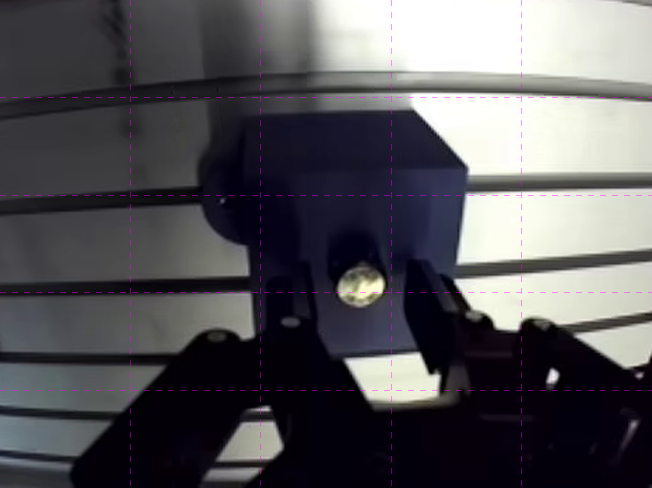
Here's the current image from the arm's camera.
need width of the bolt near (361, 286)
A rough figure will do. About 16 millimeters.
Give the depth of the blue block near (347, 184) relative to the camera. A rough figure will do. About 170 millimeters.
